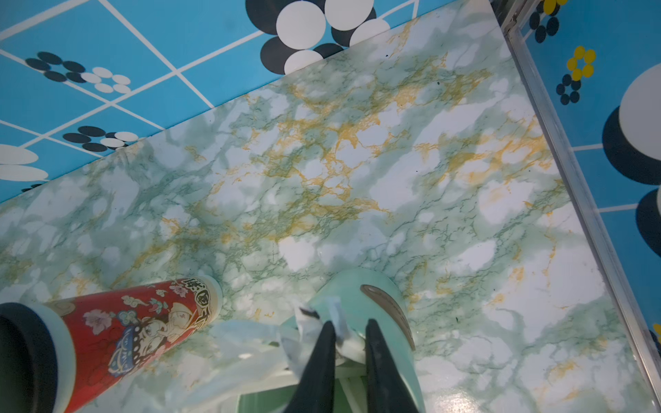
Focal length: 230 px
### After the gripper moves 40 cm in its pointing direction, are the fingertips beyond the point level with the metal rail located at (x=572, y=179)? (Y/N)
Y

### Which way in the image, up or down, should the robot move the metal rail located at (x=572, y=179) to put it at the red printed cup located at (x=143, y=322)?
down

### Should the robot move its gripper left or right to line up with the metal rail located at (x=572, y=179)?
right

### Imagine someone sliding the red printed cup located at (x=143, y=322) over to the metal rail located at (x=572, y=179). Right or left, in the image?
right

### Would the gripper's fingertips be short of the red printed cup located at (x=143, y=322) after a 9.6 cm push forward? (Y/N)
N

